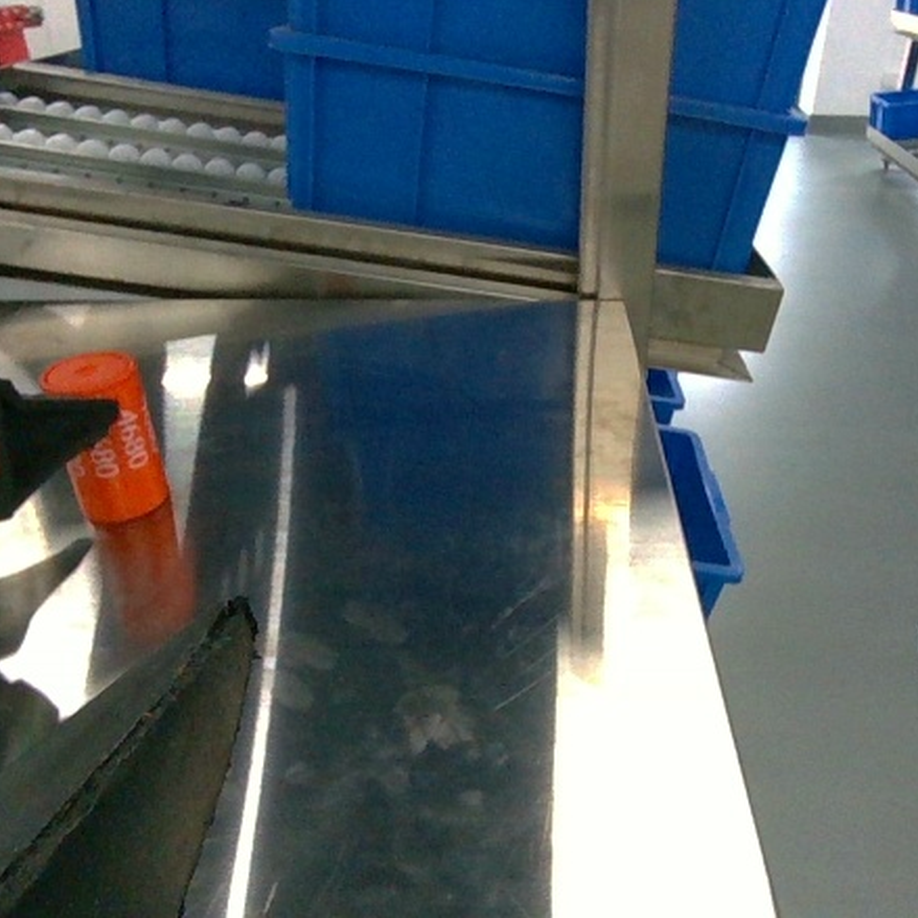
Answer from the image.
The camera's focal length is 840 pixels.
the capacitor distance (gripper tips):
407 mm
